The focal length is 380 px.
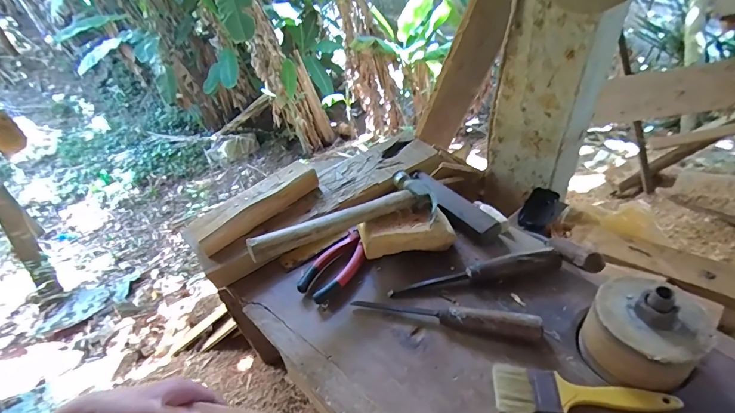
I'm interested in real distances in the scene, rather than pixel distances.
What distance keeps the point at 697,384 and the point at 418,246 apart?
0.342 m

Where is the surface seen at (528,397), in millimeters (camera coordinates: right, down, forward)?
(170, 202, 401)

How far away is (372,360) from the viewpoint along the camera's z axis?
465 mm

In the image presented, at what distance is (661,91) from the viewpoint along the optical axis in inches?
60.76

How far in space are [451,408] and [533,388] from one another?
9.0 centimetres

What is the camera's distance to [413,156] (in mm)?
711

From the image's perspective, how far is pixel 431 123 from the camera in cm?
100.1

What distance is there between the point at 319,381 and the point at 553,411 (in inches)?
10.17

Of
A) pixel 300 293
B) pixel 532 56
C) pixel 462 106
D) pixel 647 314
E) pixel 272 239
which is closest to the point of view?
pixel 647 314

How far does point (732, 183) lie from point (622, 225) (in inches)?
67.87

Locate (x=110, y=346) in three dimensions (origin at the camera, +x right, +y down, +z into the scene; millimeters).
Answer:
(-1564, 852, 2308)

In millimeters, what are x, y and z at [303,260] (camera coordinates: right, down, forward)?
(-102, 86, 607)

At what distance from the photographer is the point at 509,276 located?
1.705 feet

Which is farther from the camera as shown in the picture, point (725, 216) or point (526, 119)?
point (725, 216)

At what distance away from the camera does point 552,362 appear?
1.424ft

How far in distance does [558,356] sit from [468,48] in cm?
65.7

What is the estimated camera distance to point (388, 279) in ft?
1.871

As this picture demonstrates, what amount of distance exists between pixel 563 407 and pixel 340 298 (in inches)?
11.50

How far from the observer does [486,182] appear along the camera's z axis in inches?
36.15

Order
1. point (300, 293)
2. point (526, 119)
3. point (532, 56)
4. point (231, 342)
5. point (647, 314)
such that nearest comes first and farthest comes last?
point (647, 314) < point (300, 293) < point (532, 56) < point (526, 119) < point (231, 342)

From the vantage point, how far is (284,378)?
1.277 meters

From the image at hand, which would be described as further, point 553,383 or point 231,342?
point 231,342

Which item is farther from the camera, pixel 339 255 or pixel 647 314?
pixel 339 255
